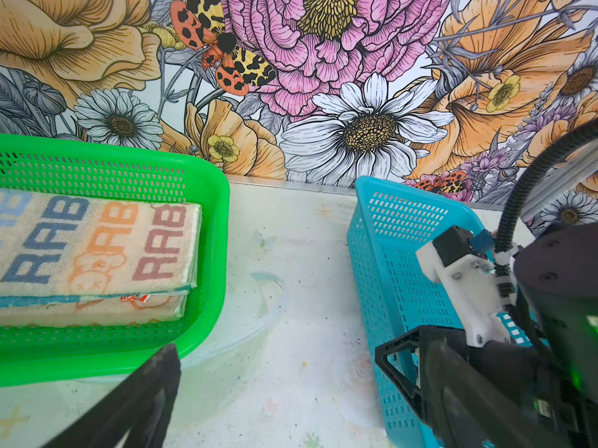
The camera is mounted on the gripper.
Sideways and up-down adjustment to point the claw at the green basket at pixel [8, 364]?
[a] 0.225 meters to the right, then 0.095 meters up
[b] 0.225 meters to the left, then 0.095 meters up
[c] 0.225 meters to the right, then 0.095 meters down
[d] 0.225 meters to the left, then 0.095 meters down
d
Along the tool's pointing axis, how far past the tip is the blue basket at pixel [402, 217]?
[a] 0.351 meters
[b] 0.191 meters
a
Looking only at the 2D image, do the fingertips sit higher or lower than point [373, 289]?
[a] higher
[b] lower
b
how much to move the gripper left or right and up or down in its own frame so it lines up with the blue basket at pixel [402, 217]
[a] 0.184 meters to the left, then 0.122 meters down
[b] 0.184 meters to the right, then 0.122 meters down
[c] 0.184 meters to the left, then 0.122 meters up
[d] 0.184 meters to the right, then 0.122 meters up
b
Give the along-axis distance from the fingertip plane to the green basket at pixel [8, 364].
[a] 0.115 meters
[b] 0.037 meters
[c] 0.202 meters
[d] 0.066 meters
d
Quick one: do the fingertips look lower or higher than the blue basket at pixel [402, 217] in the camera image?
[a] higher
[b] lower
b
